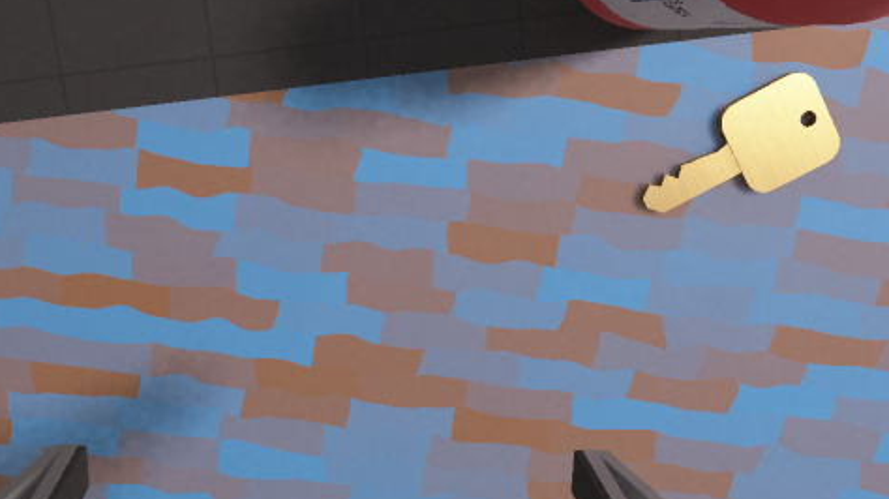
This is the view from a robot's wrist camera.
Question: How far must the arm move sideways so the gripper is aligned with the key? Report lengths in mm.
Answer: Right 104 mm.

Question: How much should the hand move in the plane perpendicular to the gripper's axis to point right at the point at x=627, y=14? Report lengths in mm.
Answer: Right 64 mm, up 60 mm.

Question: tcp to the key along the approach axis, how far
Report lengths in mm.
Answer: 106 mm.

